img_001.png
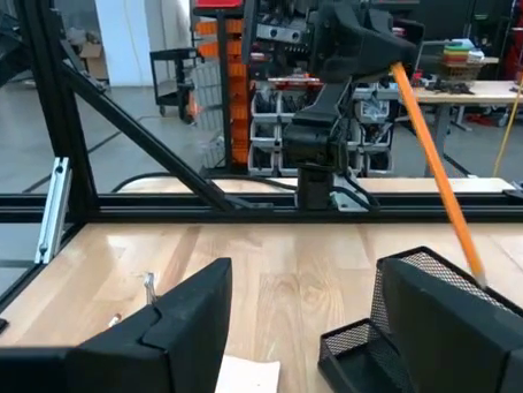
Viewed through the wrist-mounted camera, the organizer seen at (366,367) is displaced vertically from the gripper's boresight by 19cm down.
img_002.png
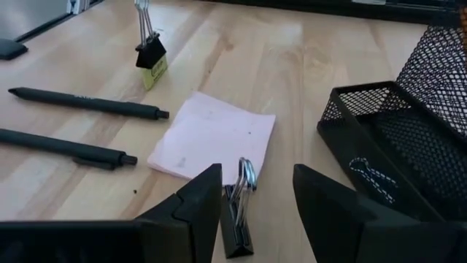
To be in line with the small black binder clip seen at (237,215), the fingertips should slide 1cm to the left.
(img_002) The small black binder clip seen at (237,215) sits 12cm from the camera.
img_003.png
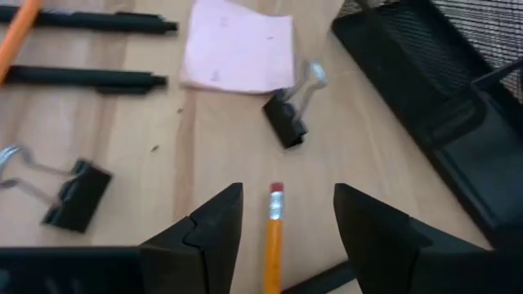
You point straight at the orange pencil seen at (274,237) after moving 0cm to the left and 3cm down.
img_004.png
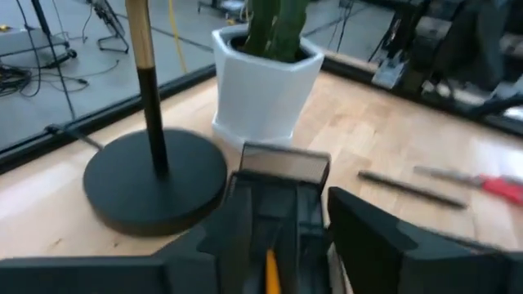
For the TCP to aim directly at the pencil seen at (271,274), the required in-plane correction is 0cm to the left and 11cm down.
